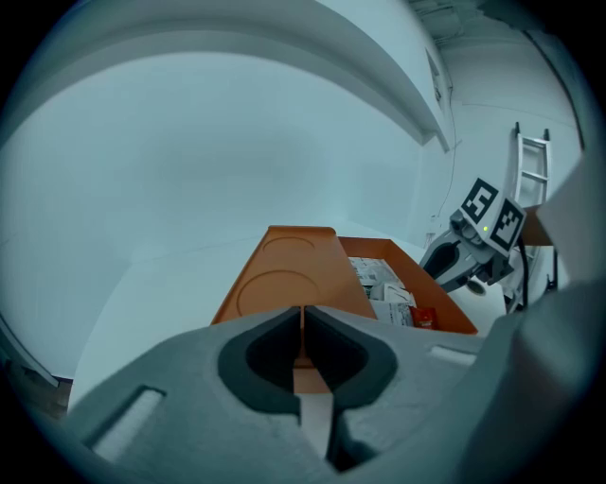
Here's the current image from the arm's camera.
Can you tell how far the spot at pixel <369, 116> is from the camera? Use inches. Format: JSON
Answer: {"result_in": 18.1}
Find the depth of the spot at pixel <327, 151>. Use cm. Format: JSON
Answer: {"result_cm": 42.6}
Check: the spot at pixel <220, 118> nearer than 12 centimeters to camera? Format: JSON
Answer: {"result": false}
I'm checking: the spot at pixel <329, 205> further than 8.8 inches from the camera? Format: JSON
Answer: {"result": true}
